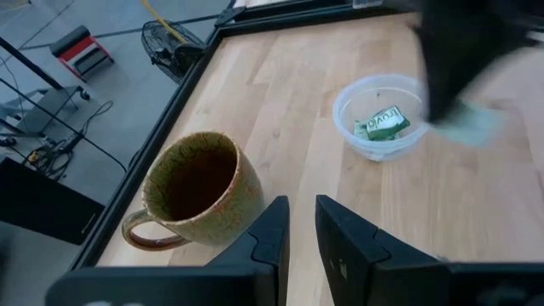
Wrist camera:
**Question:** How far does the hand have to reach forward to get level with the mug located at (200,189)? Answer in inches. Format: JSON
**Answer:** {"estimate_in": 7.1}

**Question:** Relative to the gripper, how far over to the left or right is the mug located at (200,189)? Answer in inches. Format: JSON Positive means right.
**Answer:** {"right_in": -3.7}

